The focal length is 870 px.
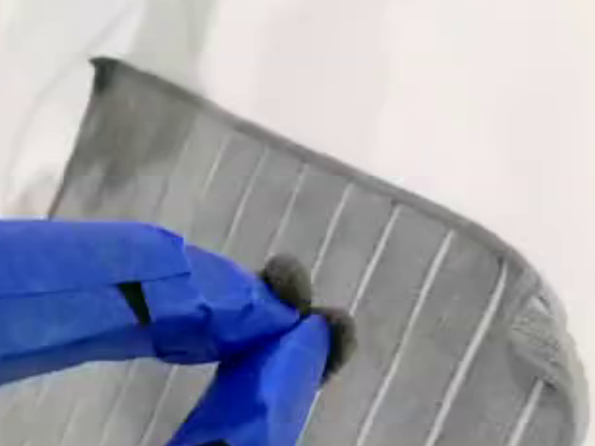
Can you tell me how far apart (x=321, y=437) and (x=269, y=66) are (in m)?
0.141

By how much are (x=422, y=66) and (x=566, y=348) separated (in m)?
0.110

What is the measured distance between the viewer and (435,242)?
0.887ft

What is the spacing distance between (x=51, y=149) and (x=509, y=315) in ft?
0.798

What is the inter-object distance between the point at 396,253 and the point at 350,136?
0.050 meters

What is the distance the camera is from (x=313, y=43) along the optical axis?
32.4 cm

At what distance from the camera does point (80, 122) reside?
40.0cm

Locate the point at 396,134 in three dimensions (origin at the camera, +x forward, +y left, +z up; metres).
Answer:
(0.293, -0.034, 0.030)

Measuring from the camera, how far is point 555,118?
0.849 ft

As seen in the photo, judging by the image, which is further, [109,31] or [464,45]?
[109,31]

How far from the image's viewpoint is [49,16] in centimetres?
43.8

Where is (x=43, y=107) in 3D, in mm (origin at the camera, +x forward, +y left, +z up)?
(422, 117, 54)

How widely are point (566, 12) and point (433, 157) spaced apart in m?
0.061

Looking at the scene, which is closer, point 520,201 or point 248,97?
point 520,201

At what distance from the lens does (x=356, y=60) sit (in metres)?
0.310

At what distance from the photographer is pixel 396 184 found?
0.945 ft

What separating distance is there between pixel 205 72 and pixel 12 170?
124mm

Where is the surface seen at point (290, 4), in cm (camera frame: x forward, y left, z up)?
(33.5, 0.2, 8.3)

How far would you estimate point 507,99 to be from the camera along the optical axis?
270mm

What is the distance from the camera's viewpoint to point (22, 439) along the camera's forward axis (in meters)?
0.369
